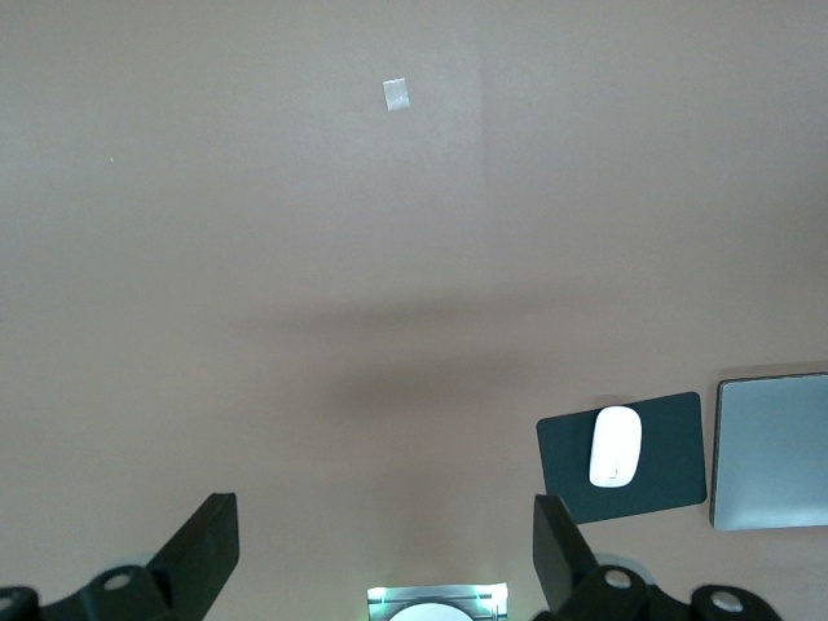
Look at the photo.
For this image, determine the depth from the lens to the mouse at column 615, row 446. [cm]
62.0 centimeters

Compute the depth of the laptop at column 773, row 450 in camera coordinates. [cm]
62.9 centimeters

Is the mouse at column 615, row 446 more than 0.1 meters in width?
nope

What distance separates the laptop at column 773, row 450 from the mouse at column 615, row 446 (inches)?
8.1 inches

